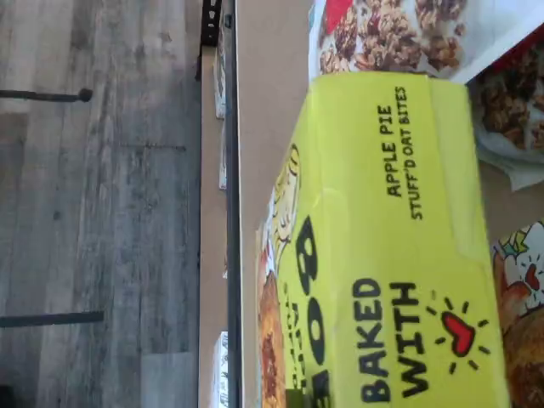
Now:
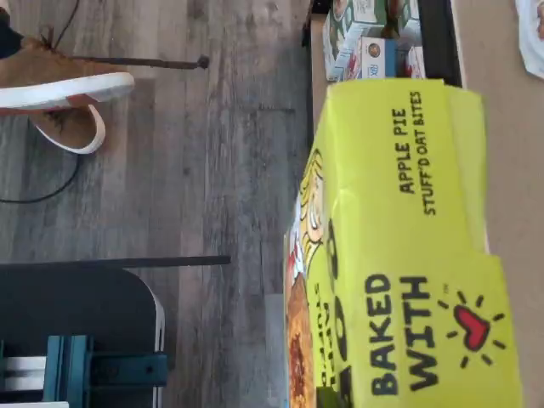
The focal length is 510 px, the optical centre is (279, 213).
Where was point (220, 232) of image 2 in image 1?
[93, 285]
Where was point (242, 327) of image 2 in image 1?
[114, 395]
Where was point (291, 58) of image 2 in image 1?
[185, 92]
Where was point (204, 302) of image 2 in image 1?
[70, 366]
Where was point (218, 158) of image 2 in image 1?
[96, 201]
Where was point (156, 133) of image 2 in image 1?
[25, 173]
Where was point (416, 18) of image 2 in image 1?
hidden
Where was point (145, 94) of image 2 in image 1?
[16, 129]
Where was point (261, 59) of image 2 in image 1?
[150, 93]
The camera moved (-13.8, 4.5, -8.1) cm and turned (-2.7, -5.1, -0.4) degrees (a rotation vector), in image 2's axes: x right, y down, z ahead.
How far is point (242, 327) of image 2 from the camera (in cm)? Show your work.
Same point in image 1: (114, 395)
Lens distortion: small
With the camera's turn undone = (114, 395) rotated by (2.7, 5.1, 0.4) degrees = (164, 363)
Disparity in x = 164 − 242 = -78 px
Pixels from centre = 164 − 279 = -115 px
Depth = (focal length × move right − pixels from centre × move ahead) ÷ disparity = (510 × (-13.8) − (-115) × (-8.1)) ÷ (-78) = (-7038 − 931.5) ÷ (-78) = -7969.5 ÷ (-78) = 102.2 cm
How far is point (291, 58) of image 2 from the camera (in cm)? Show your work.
Same point in image 1: (185, 92)
Lens distortion: small
With the camera's turn undone = (185, 92) rotated by (2.7, 5.1, 0.4) degrees = (231, 67)
Disparity in x = 231 − 291 = -60 px
Pixels from centre = 231 − 279 = -48 px
Depth = (focal length × move right − pixels from centre × move ahead) ÷ disparity = (510 × (-13.8) − (-48) × (-8.1)) ÷ (-60) = (-7038 − 388.8) ÷ (-60) = -7426.8 ÷ (-60) = 123.8 cm
